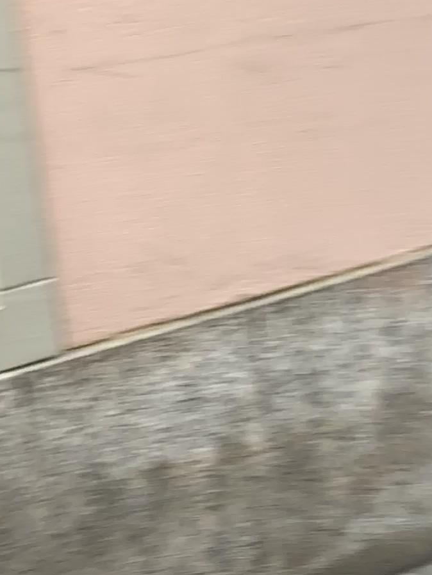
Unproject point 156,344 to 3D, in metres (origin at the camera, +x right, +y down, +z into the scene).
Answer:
(-0.14, 0.13, 2.33)

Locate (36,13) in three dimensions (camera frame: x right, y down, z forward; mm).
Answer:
(-347, -526, 2023)

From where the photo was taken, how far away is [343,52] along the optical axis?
2.44 meters

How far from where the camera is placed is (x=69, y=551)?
2302 millimetres

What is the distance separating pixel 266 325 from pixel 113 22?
79cm

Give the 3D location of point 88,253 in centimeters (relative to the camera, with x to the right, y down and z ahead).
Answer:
(-27, -7, 221)

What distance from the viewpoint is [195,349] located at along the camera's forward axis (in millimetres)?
2381

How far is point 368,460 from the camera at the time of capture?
273 centimetres

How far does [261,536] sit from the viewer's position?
2.59 metres

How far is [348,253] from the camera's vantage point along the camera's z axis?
2.58m

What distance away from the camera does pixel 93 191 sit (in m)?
2.18

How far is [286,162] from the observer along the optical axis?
242 centimetres

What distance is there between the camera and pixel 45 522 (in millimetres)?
2253
